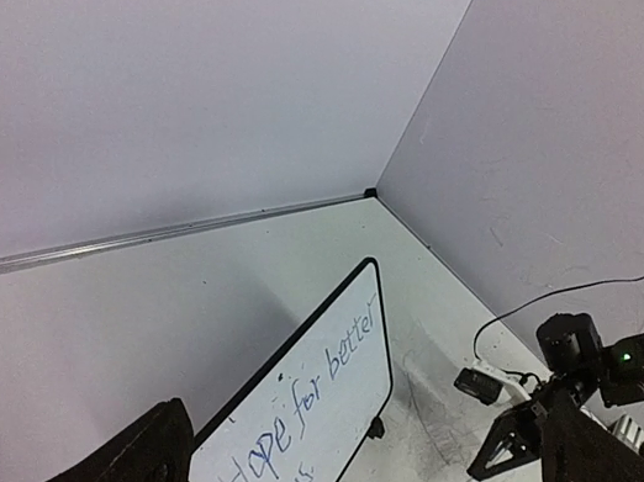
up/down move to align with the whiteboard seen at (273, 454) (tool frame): 8.3 in down
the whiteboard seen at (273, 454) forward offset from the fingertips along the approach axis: 4.7 in
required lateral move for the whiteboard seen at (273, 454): left
